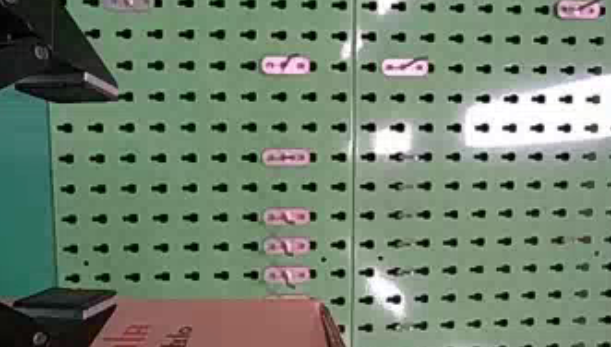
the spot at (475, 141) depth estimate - 76.9 centimetres.
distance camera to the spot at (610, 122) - 78.8 centimetres.
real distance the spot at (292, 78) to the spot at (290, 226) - 27.1 centimetres.
